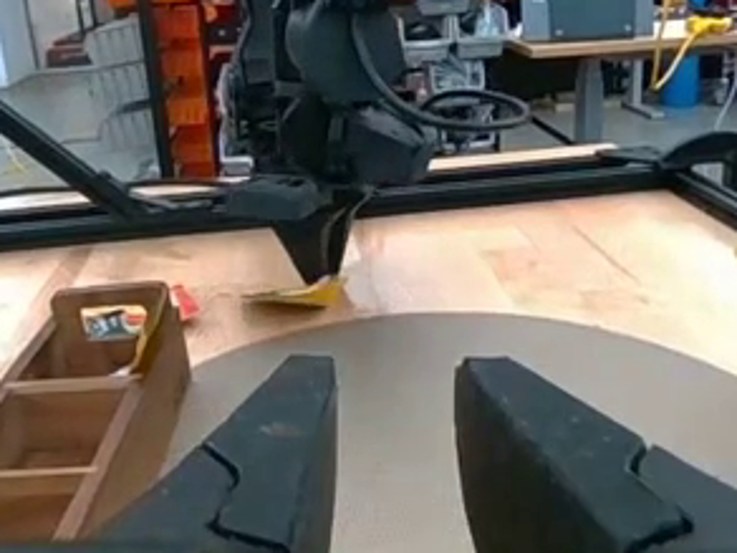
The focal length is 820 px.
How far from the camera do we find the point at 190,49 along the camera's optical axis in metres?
2.504

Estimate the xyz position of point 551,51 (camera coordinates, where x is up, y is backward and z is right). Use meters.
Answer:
(0.604, -2.192, 0.486)

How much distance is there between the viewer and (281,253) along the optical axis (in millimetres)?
683

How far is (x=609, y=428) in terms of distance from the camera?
8.1cm

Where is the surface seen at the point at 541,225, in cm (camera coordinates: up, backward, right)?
(4.4, -70.9, 14.6)

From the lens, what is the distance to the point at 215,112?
256.8 cm

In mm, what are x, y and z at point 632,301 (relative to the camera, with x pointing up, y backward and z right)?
(-16, -562, 176)

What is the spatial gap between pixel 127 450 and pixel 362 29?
26.8cm

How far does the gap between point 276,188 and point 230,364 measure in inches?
4.54

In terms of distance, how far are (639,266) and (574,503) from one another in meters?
0.576

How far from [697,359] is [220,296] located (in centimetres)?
32.5

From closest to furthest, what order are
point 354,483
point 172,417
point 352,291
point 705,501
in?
point 705,501 < point 354,483 < point 172,417 < point 352,291

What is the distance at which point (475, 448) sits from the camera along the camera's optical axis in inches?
3.73

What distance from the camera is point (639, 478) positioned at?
70mm

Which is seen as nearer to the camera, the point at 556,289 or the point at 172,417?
the point at 172,417

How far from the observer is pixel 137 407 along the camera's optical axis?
0.388 meters

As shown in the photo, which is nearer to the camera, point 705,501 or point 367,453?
point 705,501

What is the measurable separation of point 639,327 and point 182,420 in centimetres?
28.8

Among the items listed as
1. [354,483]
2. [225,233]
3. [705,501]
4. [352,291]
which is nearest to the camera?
[705,501]

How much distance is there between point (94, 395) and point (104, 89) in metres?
2.598

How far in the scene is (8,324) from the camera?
58.4 centimetres

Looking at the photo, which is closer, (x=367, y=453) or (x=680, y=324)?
(x=367, y=453)

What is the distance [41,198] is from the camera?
2.677ft
